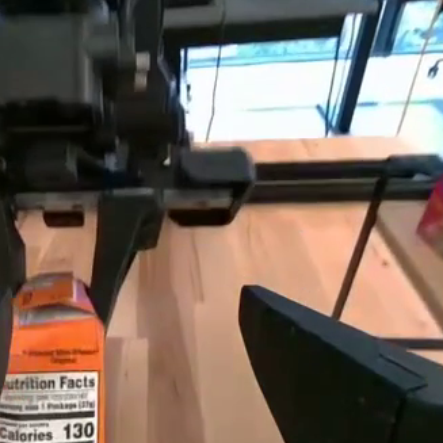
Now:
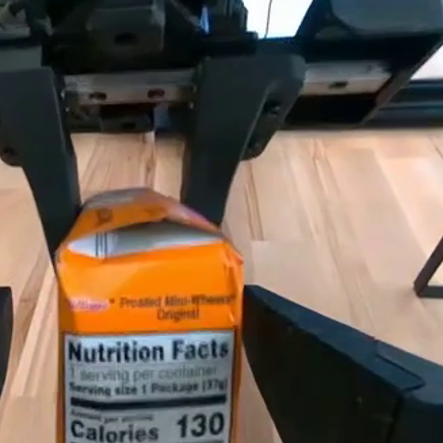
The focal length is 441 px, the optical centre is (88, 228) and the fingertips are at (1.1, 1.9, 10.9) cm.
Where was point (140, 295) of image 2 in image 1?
[42, 348]
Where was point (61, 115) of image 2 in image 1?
[8, 227]
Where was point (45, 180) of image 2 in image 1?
out of view
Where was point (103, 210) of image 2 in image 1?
[28, 294]
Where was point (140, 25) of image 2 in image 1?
[59, 172]
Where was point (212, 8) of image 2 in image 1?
[111, 154]
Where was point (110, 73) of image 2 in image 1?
[46, 192]
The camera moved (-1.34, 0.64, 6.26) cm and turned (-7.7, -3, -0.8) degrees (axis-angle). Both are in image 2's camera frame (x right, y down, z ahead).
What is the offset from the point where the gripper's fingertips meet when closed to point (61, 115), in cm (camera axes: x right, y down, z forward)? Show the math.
Same point in image 1: (8, 227)
Lens distortion: small
Without the rotation = (8, 227) rotated by (7.7, 3, 0.8) degrees = (31, 167)
Parallax in y = 167 - 115 = 52 px
Pixels from centre = 167 - 228 = -61 px
Depth = (focal length × move down - pixels from centre × move ahead) / parallax = (441 × 0.64 - (-61) × 6.26) / 52 = (282.24 - (-381.86)) / 52 = 664.1 / 52 = 12.8 cm
Right of the camera = (x - centre x) × depth / focal length = (61 - 88) × 12.8 / 441 = -0.8 cm
Down from the camera = (y - centre y) × depth / focal length = (115 - 228) × 12.8 / 441 = -3.3 cm
From the fingertips = (right, down, depth) - fingertips = (-0.8, -3.3, 12.8) - (1.1, 1.9, 10.9) = (-1.9, -5.2, 1.9) cm
Would the fingertips close on that exact spot? no
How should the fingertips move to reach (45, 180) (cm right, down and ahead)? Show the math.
Same point in image 1: out of view, so can't triangulate
Depth by eye ≈ 13.5 cm
Right of the camera = (x - centre x) × depth / focal length = (45 - 88) × 13.5 / 441 = -1.3 cm
Down from the camera = (y - centre y) × depth / focal length = (180 - 228) × 13.5 / 441 = -1.5 cm
From the fingertips = (right, down, depth) - fingertips = (-1.3, -1.5, 13.5) - (1.1, 1.9, 10.9) = (-2.4, -3.4, 2.6) cm
Would the fingertips close on that exact spot? no
